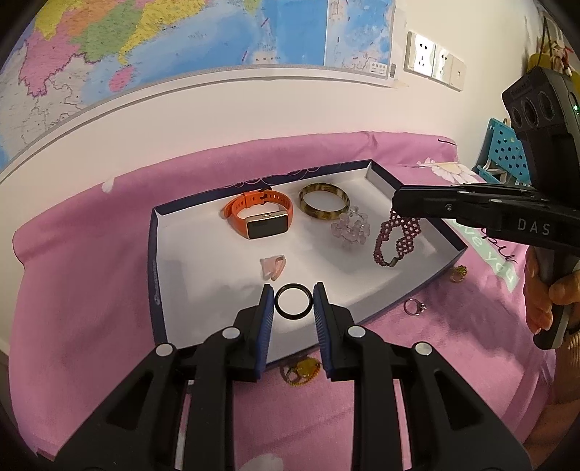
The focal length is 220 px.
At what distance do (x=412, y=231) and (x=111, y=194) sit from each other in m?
0.353

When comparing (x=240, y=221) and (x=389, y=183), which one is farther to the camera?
(x=389, y=183)

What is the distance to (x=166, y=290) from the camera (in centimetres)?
17.3

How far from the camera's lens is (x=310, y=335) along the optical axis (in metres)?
0.159

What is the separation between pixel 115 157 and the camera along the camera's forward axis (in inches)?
8.77

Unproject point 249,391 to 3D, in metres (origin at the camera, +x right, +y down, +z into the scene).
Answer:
(-0.030, 0.111, 0.126)

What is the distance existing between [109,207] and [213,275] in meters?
0.203

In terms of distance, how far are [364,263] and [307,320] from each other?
0.082 meters

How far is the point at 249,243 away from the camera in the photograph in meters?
0.219

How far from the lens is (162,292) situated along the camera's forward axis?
171 millimetres

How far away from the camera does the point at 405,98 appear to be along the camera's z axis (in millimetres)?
344

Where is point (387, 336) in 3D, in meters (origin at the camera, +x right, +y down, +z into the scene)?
(0.079, 0.085, 0.159)

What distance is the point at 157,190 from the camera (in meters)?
0.260

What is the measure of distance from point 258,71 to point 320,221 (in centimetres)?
21.4

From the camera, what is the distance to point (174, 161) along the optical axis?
0.262 metres

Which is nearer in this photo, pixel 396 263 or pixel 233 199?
pixel 396 263

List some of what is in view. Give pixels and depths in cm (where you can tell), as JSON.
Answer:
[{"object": "clear crystal bracelet", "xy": [351, 228]}, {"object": "shallow white box", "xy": [170, 275], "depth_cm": 18.4}, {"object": "black ring", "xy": [293, 301]}, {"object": "silver ring", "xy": [414, 307]}, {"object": "gold ring", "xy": [459, 274]}, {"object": "blue perforated basket", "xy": [504, 152]}]

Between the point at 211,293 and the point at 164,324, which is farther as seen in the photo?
the point at 211,293
